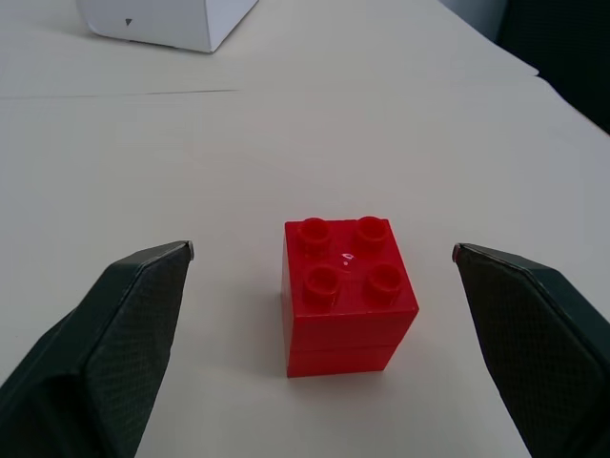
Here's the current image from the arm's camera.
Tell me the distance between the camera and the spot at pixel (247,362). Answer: About 12.0 cm.
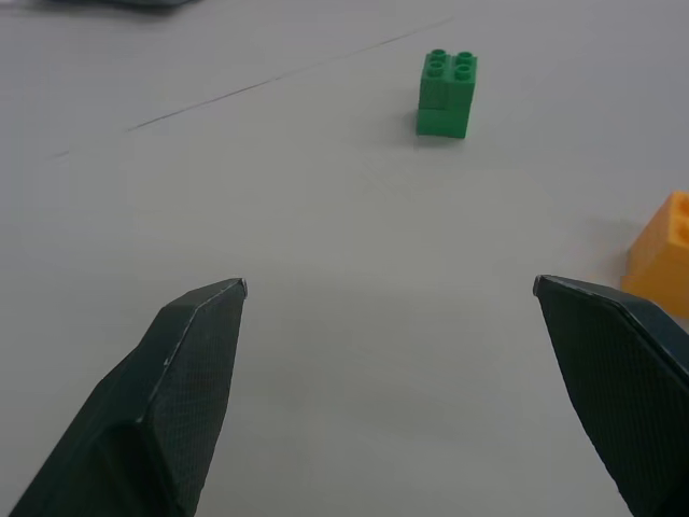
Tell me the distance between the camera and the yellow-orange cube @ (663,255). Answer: About 15.7 cm.
